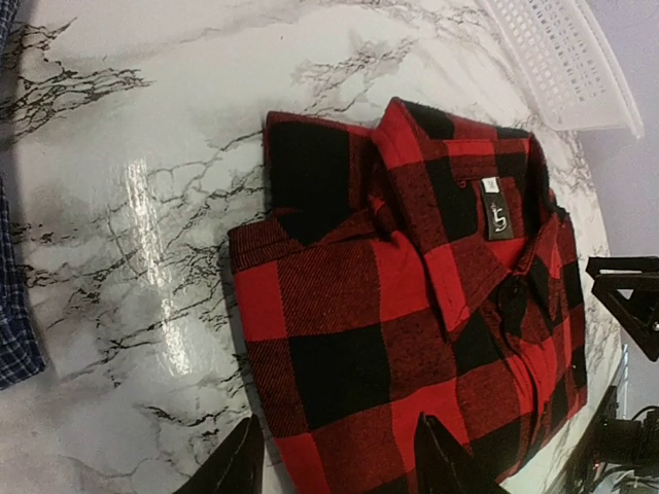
How far past the fingertips, in the pointing direction, is the plaid cloth at x=385, y=316 (centimeters)? Round it.
5
Does the hand's line of travel pass the plaid cloth at x=385, y=316 at a distance of 5cm or less? Yes or no?
Yes.
